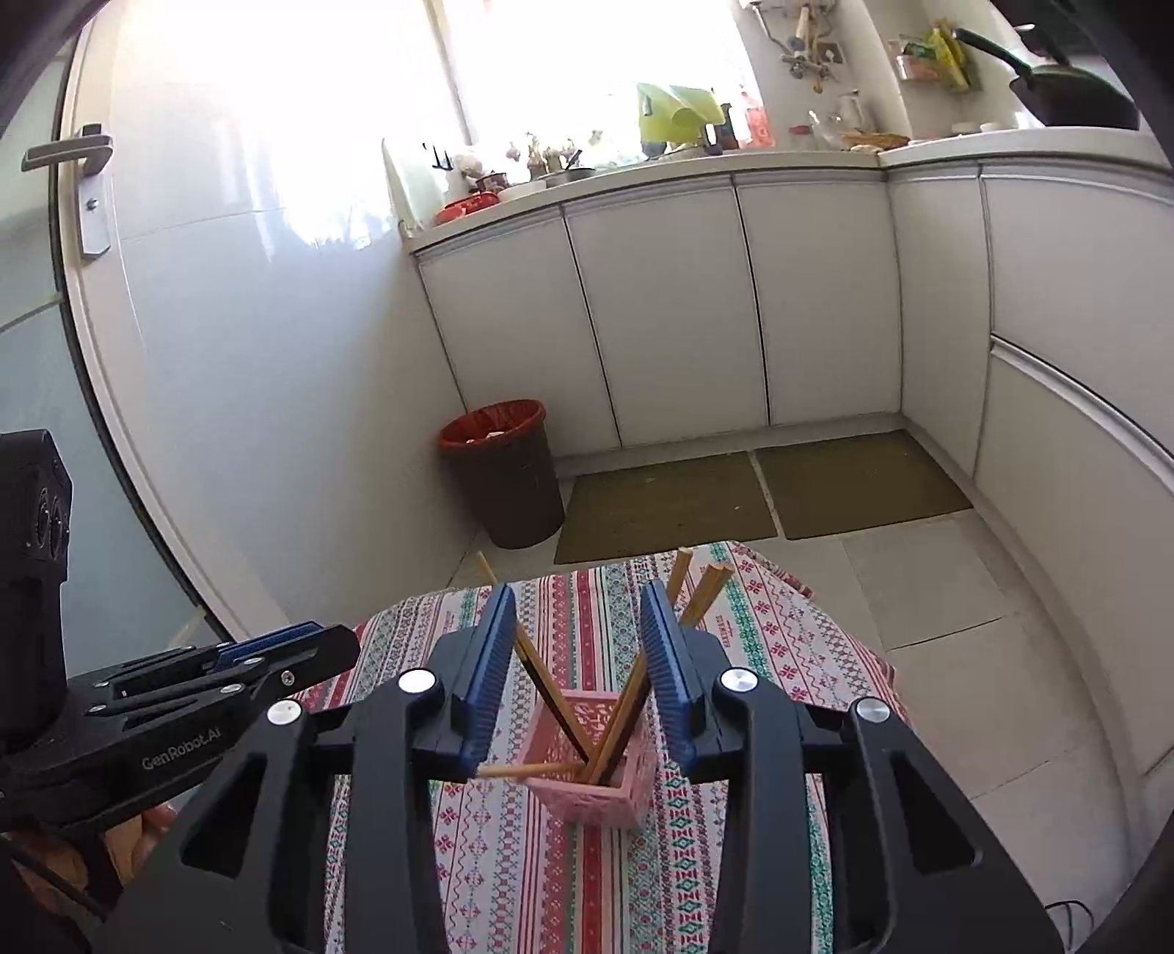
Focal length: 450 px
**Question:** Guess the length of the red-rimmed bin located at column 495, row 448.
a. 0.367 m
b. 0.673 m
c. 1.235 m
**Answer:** a

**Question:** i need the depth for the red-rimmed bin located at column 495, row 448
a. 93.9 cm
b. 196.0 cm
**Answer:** a

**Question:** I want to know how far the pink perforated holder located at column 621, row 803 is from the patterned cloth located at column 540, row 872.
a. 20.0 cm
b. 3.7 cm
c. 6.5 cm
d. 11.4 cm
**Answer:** d

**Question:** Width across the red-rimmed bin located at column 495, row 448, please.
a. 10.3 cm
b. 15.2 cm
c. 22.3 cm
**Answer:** c

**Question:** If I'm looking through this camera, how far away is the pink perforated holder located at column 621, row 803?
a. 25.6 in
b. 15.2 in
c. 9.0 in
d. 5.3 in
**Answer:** c

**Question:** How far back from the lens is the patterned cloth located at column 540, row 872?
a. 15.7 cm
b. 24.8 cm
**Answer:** b

